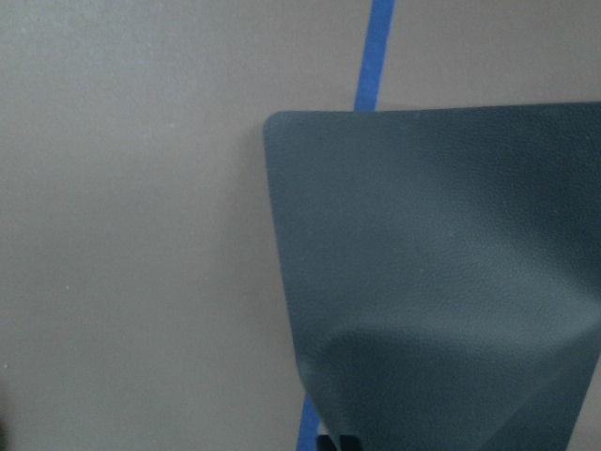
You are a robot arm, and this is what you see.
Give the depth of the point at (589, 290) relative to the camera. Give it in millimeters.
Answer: approximately 198 millimeters
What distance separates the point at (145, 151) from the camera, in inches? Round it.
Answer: approximately 8 inches
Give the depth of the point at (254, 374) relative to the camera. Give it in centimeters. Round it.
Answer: approximately 22 centimeters
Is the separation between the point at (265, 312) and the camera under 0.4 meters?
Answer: yes
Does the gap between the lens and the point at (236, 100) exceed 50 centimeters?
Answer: no
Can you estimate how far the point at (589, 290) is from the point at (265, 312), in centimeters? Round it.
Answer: approximately 15 centimeters
